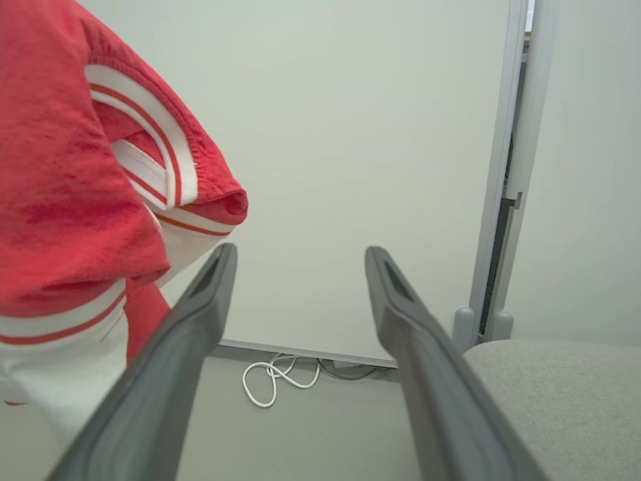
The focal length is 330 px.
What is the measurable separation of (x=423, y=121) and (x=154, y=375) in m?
0.675

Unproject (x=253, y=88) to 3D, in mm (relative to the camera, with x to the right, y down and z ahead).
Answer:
(-141, -320, 674)

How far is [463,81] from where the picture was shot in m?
0.608

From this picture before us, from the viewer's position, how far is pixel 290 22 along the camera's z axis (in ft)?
2.047

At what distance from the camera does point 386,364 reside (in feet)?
2.722

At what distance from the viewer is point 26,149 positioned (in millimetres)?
104

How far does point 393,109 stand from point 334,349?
22.84 inches

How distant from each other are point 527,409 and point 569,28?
2.018 feet

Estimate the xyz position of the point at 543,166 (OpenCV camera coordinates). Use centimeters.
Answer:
(42.3, -14.1, 62.7)

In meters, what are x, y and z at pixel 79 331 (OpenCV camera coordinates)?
(-0.094, 0.036, 0.120)

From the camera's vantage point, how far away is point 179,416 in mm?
66

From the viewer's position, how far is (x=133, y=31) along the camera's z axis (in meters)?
0.678

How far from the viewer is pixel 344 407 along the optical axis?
2.560 feet

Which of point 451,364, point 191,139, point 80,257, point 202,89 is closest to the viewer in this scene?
point 451,364

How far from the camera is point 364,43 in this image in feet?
2.019

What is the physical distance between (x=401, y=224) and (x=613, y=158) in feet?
1.310

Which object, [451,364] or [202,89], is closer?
[451,364]

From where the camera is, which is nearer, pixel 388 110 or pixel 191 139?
pixel 191 139

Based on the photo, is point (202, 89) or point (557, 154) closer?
point (557, 154)

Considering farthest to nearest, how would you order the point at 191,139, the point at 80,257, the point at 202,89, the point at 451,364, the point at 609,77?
the point at 202,89, the point at 609,77, the point at 191,139, the point at 80,257, the point at 451,364

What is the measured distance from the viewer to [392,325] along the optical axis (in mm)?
83

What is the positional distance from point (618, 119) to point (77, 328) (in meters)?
0.816

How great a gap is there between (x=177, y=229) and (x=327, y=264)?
0.600 metres
